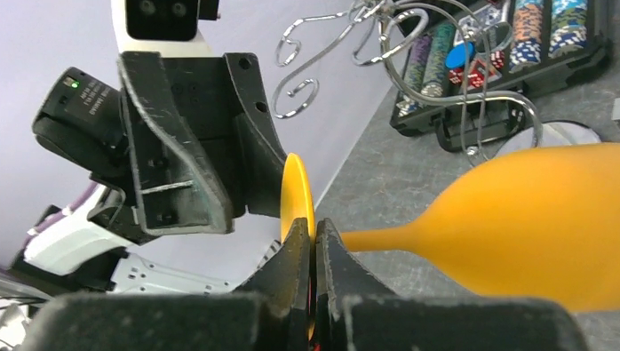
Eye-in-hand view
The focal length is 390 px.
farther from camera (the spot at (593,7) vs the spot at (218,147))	spot at (593,7)
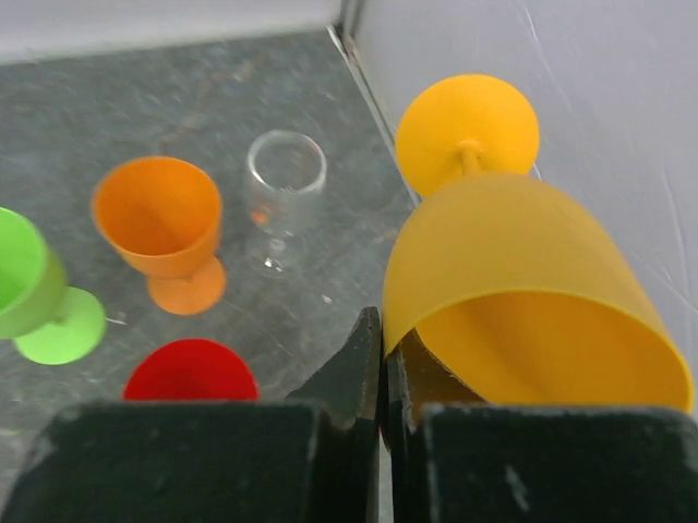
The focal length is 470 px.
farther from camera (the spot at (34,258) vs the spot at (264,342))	spot at (264,342)
